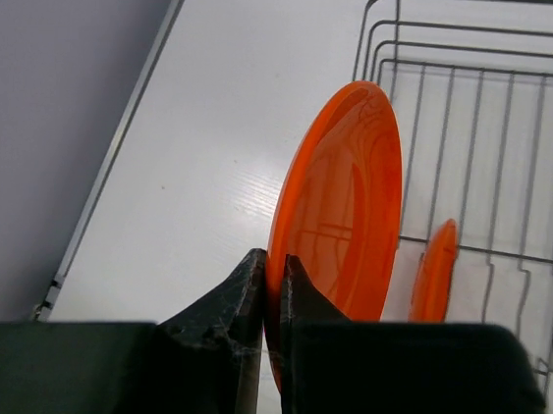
> Is the point at 279,116 nearer to the point the photo was taken from than the orange plate at 344,205?
No.
> What's the depth to the point at 198,50?
The camera is separated from the point at 198,50 by 19.6 inches.
> Does the point at 546,211 sit beyond the 7 inches mark from the camera?
Yes.
